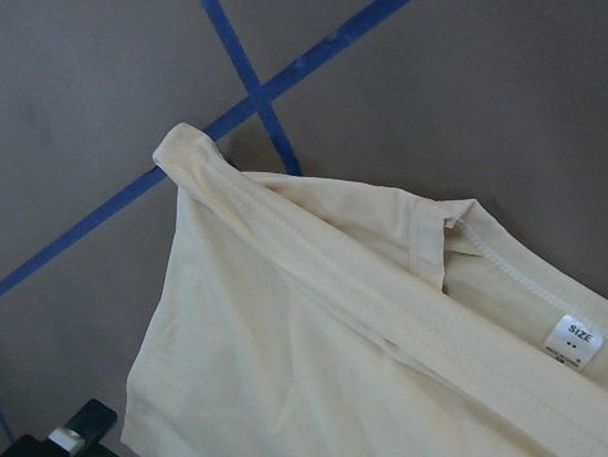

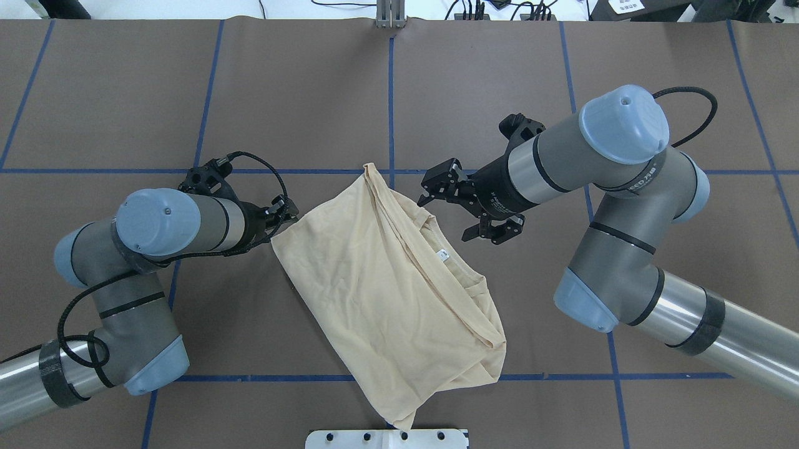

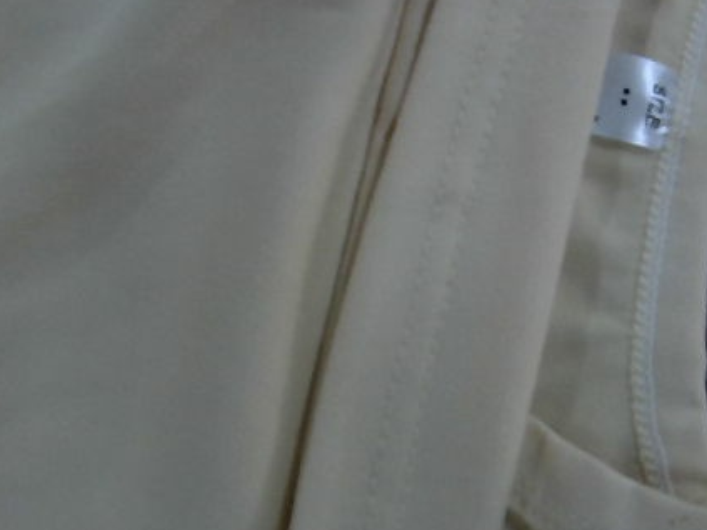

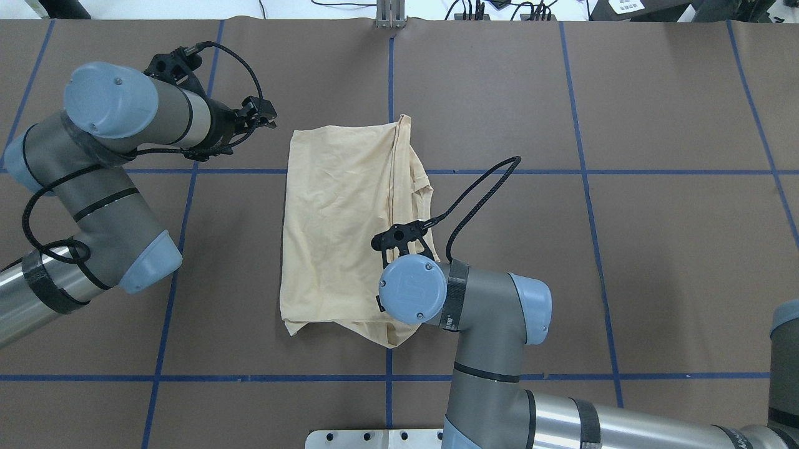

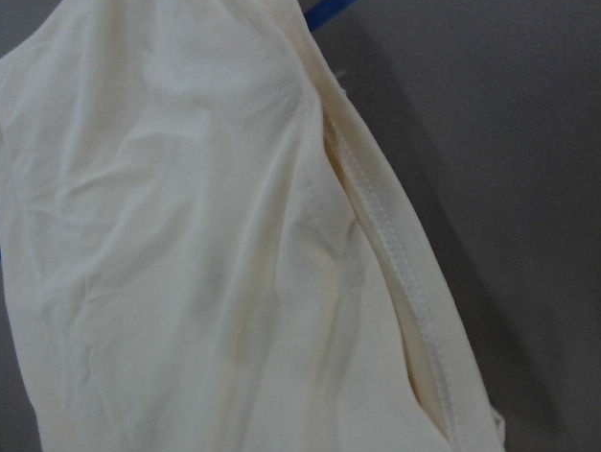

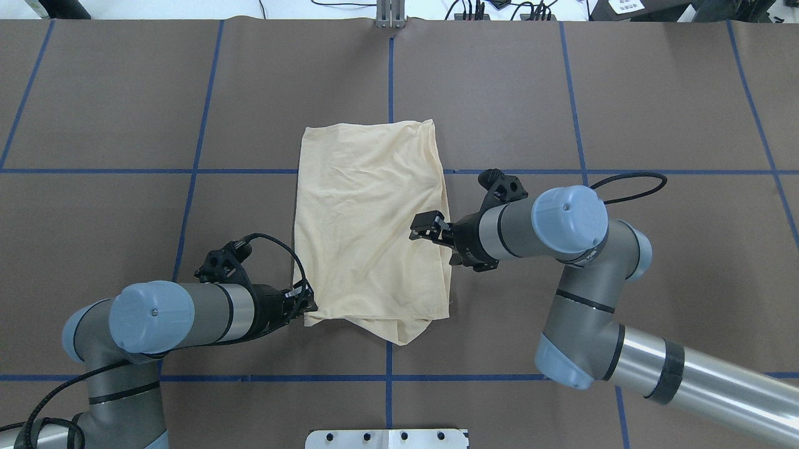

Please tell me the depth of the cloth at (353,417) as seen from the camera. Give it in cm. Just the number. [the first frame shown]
32
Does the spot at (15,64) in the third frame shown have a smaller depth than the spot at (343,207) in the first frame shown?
yep
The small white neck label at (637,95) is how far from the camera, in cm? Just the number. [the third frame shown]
16
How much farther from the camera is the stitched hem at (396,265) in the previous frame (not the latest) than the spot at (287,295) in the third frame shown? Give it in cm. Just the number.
4
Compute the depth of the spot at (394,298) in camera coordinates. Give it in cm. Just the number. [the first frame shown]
29
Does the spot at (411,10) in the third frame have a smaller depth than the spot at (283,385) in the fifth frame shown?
yep
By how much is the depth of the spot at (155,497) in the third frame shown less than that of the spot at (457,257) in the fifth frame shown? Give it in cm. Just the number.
4
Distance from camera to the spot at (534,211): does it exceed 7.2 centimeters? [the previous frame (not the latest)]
yep
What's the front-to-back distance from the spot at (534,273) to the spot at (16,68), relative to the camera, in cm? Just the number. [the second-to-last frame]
13
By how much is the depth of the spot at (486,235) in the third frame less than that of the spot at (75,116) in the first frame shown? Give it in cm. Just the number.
26
